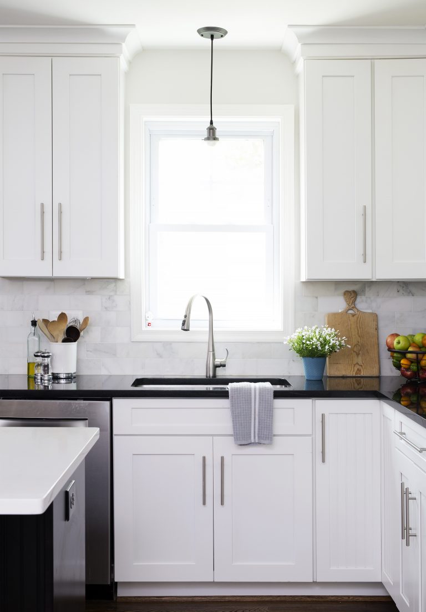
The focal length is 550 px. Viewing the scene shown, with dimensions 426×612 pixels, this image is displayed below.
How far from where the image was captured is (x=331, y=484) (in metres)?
2.50

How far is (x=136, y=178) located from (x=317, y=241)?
107 cm

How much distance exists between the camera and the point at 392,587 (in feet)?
7.63

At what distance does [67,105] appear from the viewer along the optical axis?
109 inches

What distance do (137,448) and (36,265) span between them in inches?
41.6

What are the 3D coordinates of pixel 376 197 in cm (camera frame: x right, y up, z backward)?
(83, 55, -281)

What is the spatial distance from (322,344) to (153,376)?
94 centimetres

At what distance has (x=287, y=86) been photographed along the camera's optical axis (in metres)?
3.09

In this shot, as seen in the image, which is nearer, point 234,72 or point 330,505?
point 330,505

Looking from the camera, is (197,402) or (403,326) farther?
(403,326)

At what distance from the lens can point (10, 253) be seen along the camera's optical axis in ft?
9.17

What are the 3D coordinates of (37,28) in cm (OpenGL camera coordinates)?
(-88, 139, -277)

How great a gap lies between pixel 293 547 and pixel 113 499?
0.85 m

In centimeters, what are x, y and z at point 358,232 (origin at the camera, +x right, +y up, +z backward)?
(74, 38, -281)

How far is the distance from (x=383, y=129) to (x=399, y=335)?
106 cm

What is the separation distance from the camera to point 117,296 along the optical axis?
3.10 metres

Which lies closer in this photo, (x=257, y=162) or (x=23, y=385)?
(x=23, y=385)

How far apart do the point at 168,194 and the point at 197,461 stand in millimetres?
1556

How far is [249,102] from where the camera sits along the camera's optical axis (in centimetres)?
310

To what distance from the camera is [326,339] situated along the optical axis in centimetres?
282

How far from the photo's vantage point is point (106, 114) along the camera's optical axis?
110 inches
